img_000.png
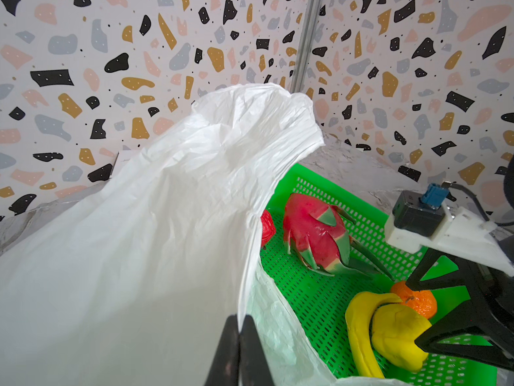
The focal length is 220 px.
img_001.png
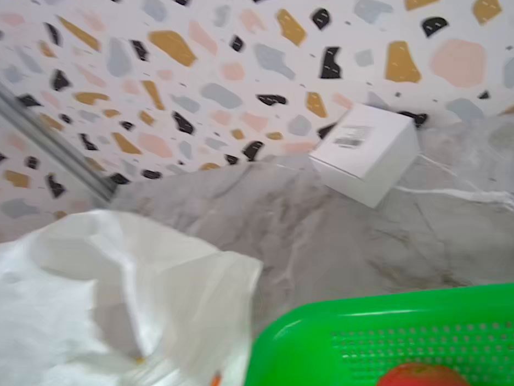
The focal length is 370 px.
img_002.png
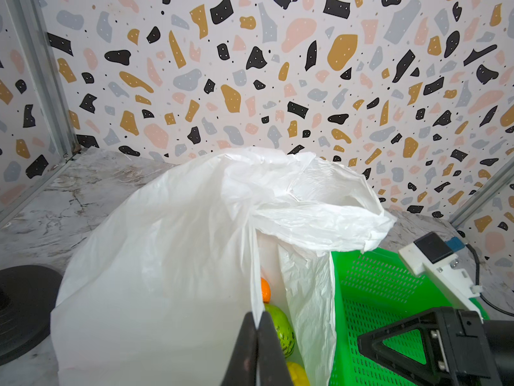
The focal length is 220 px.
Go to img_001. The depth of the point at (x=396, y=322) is 23 cm.
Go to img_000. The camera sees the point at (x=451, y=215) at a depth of 20 cm.
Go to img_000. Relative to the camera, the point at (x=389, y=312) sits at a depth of 30 cm.
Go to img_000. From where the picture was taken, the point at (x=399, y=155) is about 69 cm away.
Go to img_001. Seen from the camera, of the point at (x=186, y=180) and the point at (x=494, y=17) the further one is the point at (x=186, y=180).
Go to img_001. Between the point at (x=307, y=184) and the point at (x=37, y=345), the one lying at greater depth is the point at (x=307, y=184).
